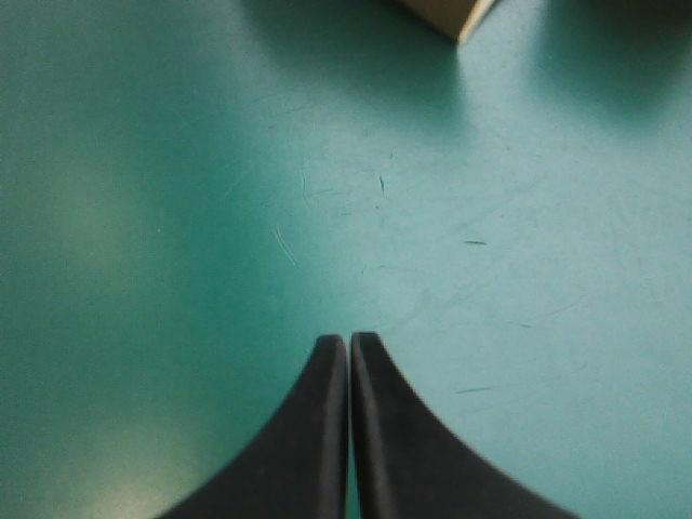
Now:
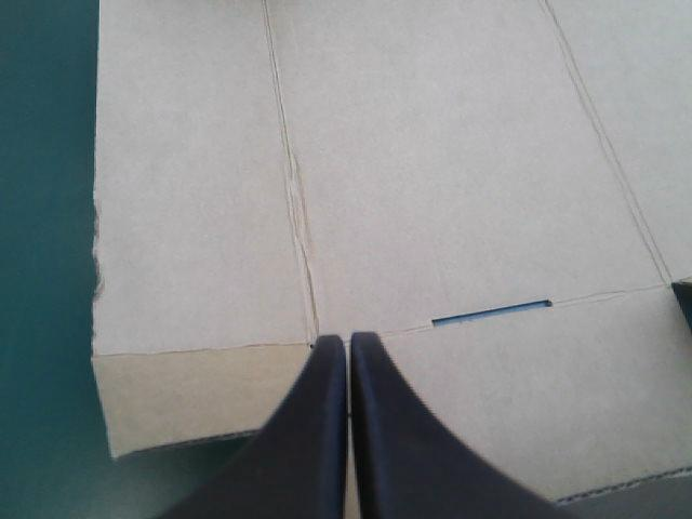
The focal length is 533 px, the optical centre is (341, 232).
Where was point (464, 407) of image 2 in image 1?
[480, 348]
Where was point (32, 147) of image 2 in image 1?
out of view
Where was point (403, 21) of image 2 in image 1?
out of view
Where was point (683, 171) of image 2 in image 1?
out of view
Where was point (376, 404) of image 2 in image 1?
on the gripper
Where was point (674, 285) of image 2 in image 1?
out of view
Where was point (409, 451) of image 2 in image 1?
on the gripper
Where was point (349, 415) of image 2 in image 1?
on the gripper
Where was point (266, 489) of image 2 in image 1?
on the gripper
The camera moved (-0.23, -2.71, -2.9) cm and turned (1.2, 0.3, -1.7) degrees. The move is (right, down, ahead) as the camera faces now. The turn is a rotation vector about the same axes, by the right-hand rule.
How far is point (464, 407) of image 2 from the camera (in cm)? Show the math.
In image 1: (480, 348)
Lens distortion: small
Without the rotation = (480, 348) rotated by (-1.2, -0.3, 1.7) degrees = (474, 364)
Parallax in y = 364 - 407 = -43 px
Pixels from centre = 364 - 232 = 132 px
Depth = (focal length * move down - pixels from centre * move ahead) / parallax = (533 * (-2.71) - 132 * (-2.9)) / (-43) = (-1444.43 - (-382.8)) / (-43) = -1061.63 / (-43) = 24.7 cm
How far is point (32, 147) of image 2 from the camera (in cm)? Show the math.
In image 1: out of view, so can't triangulate
Estimated depth: about 30.6 cm
